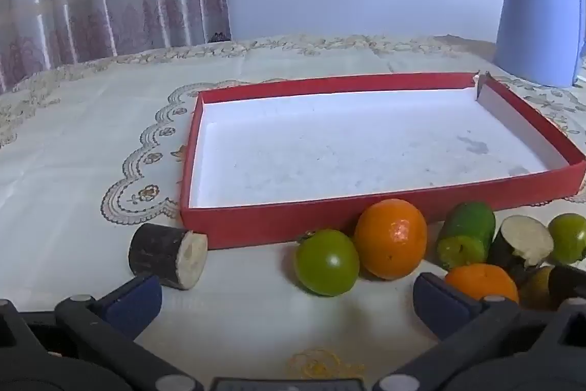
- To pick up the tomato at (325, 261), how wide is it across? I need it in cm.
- 3 centimetres
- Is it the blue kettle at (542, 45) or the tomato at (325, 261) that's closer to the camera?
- the tomato
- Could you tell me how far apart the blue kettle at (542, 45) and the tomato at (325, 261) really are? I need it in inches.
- 20 inches
